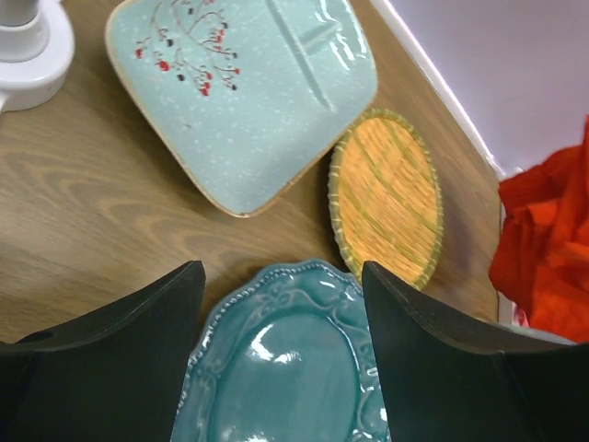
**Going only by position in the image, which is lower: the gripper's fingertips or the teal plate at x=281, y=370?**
the teal plate at x=281, y=370

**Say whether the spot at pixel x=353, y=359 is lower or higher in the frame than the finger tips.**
lower

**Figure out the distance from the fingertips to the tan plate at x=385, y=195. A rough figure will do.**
9 inches

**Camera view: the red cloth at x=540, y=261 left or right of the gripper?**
right

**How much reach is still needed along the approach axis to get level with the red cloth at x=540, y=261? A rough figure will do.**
4 inches

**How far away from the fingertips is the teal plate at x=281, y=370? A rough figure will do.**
5 inches

